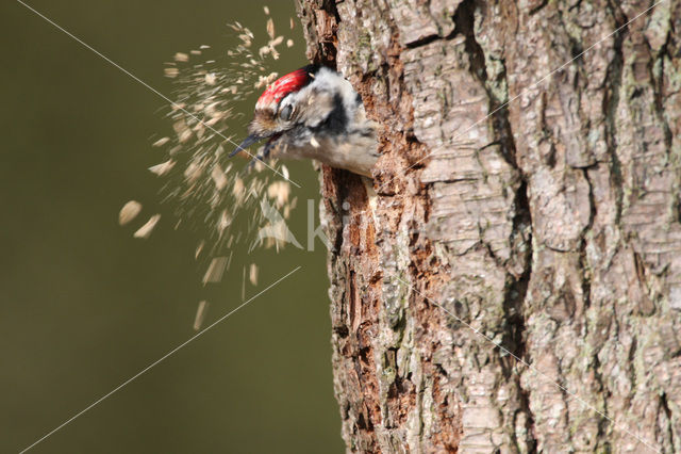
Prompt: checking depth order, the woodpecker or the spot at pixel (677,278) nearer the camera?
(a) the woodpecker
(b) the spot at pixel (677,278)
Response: b

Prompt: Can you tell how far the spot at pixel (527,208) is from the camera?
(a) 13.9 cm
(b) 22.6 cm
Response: b

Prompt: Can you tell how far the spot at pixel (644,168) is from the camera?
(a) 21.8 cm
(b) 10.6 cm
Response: a

